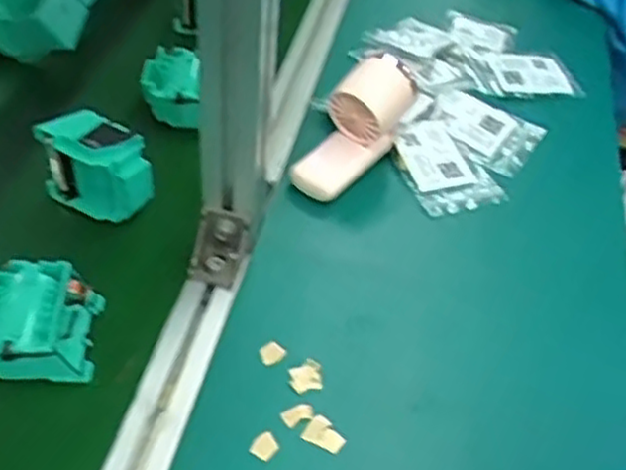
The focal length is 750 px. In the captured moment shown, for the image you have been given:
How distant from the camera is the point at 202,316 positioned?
0.536m

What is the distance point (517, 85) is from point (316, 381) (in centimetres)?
36.7

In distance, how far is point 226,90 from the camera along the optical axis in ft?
1.542

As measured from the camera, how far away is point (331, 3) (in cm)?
77.7

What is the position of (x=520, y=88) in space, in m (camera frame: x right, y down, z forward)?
(0.196, -0.138, 0.707)

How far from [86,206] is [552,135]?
38.8 centimetres

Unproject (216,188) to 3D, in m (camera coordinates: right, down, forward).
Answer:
(-0.069, -0.033, 0.530)

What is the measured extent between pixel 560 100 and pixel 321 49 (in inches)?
9.10

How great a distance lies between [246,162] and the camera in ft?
1.668

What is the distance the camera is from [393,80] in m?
0.588

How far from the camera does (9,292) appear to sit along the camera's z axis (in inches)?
19.29

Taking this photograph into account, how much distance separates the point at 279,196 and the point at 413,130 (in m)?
0.137

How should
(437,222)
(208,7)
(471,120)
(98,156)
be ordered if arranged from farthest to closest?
(471,120), (437,222), (98,156), (208,7)

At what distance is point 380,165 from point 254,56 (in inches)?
8.81

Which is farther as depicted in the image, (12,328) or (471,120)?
(471,120)

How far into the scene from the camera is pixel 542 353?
2.130 feet

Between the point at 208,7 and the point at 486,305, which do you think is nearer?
the point at 208,7

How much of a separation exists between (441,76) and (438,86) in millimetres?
11

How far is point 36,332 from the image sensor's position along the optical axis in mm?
472

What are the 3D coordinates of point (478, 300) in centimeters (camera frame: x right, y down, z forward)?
(14.2, 5.6, 64.0)

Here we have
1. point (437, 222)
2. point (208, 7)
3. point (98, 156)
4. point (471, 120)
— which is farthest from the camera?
point (471, 120)

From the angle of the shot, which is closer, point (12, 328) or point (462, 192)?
point (12, 328)

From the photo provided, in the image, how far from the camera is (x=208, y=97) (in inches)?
18.88
